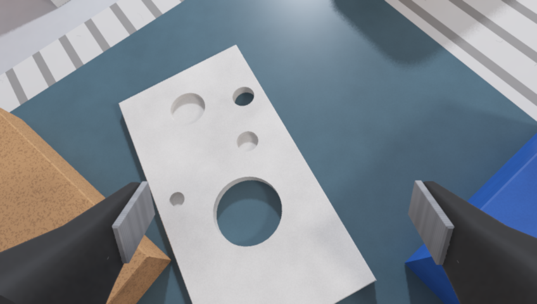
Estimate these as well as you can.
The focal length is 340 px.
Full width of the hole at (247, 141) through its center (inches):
0.6
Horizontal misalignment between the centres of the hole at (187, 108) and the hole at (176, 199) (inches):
2.8
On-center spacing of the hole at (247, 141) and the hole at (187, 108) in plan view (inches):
2.2
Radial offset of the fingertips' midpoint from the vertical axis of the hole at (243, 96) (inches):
4.3
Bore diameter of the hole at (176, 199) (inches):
0.4
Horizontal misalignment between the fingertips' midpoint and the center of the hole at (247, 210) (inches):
1.4
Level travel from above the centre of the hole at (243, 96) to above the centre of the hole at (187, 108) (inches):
1.8
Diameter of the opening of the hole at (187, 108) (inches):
1.1
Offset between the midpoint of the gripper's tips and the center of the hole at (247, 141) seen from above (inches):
2.9
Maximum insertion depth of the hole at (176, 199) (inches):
0.2
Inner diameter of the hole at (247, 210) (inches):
1.9
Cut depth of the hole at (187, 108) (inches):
0.2
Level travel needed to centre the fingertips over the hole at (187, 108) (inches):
4.9
